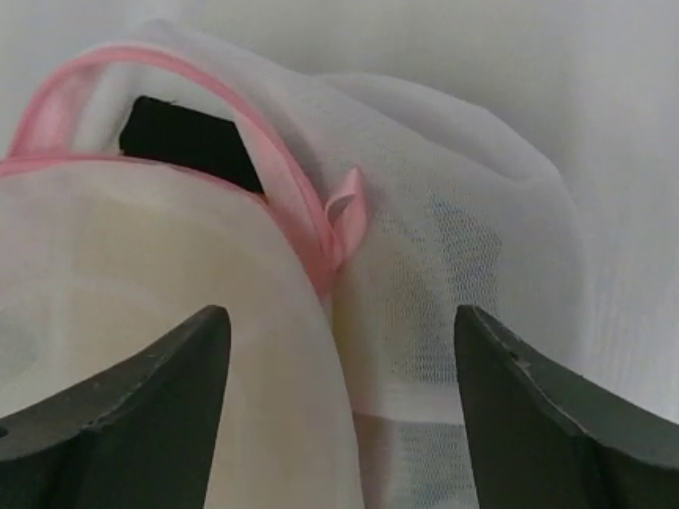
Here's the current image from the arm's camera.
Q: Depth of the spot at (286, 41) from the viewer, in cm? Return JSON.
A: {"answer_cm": 23.9}
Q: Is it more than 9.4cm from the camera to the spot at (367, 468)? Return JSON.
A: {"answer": true}
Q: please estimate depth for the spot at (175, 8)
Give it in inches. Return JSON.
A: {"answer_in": 10.2}
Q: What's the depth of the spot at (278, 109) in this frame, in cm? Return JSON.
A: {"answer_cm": 16.6}
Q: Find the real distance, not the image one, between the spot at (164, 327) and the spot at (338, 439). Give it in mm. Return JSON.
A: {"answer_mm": 54}
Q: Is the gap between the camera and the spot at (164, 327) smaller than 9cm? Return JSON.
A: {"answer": false}
